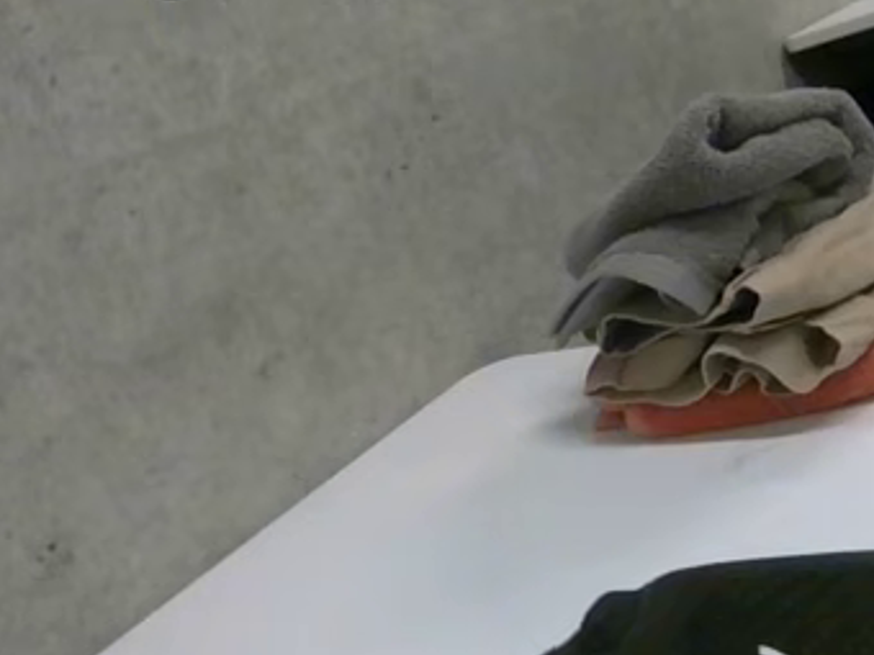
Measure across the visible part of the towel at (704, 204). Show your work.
Actual span ≈ 23.6 cm
Endpoints: (560, 310), (850, 97)
Span in the image = √((850 - 560)² + (310 - 97)²) = 360 px
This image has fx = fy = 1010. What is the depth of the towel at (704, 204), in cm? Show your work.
Depth = focal length · actual span / span in the image = 1010 · 23.6 / 360 = 66.2 cm
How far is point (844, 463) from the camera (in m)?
0.544
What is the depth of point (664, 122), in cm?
139.2
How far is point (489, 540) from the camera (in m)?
0.604
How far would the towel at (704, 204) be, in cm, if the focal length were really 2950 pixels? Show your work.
Depth = focal length · actual span / span in the image = 2950 · 23.6 / 360 = 193.4 cm
